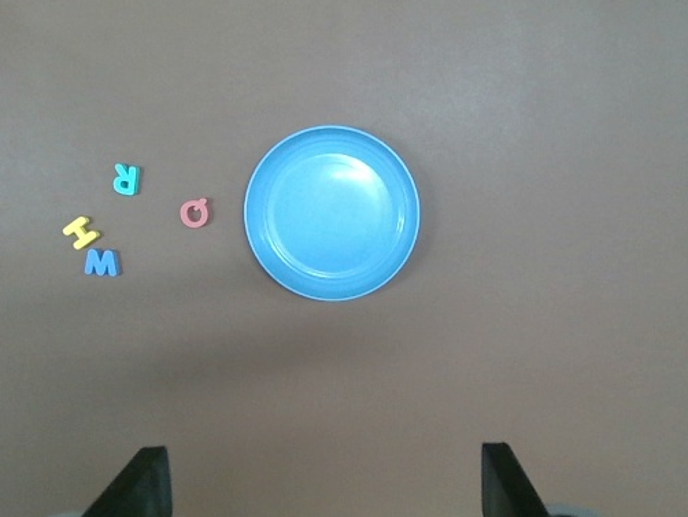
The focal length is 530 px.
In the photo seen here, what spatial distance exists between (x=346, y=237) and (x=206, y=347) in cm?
22.0

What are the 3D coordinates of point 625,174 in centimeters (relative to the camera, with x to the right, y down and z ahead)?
(32.2, -9.6, 59.2)

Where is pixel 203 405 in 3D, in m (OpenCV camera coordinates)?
(-0.175, 0.183, 0.667)

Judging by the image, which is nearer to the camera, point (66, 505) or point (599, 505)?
point (599, 505)

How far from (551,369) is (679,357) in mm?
154

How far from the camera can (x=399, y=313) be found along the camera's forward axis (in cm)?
63.3

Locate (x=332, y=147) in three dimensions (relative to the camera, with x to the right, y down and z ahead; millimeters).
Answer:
(-13, -125, 598)

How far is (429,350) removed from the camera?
2.094 ft

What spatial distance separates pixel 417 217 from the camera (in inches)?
23.19

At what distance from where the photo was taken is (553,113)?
0.586 m

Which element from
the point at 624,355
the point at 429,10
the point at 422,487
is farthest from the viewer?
the point at 422,487

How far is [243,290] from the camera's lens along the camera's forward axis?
0.640 metres

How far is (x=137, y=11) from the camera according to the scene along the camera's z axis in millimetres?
597

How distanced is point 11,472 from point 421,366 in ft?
1.800

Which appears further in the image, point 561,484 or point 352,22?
point 561,484

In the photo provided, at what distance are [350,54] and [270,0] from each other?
105 millimetres

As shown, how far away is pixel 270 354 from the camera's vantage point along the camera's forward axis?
0.651 meters

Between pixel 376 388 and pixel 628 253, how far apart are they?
339 millimetres

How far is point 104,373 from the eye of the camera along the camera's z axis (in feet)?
2.193

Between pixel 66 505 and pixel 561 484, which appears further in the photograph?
pixel 66 505

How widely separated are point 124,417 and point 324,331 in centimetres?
28.0

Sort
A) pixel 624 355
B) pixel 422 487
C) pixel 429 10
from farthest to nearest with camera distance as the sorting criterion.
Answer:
1. pixel 422 487
2. pixel 624 355
3. pixel 429 10

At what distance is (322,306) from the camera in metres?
0.637
